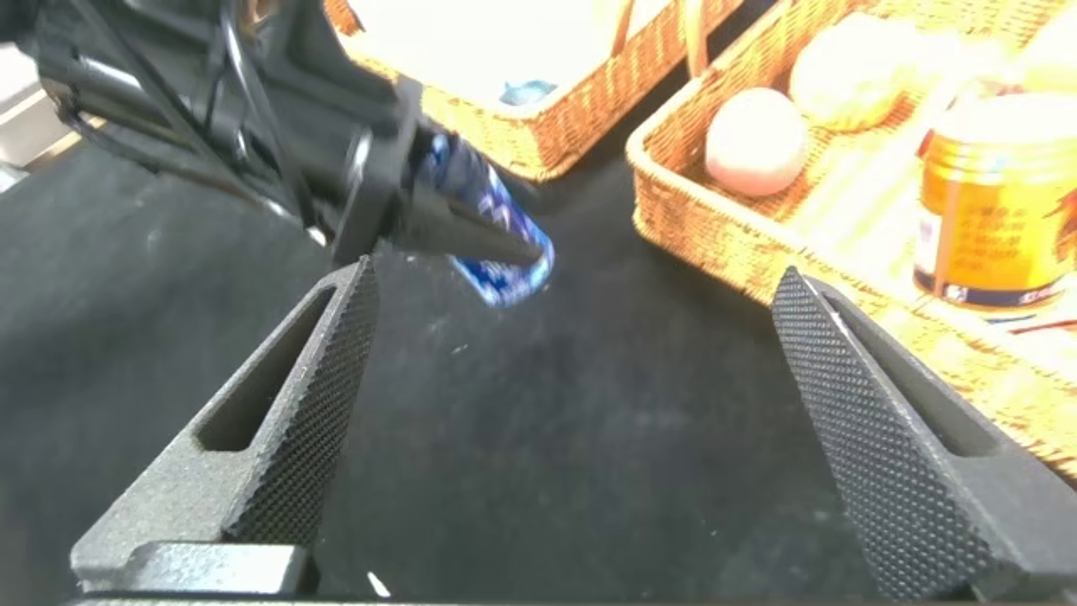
Would the pink ball located at x=758, y=133 make it through a 2.8 centimetres-wide passage? No
what is distance of the pink ball located at x=758, y=133 to the camera
I need it in cm. Round it. Write numbers in words. Thirty-five centimetres
